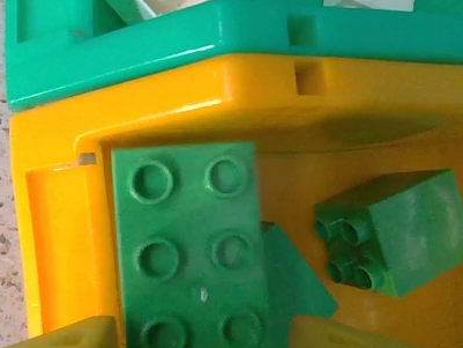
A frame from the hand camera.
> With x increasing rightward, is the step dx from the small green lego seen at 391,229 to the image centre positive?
no
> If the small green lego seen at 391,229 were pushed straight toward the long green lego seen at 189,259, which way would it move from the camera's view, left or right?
left
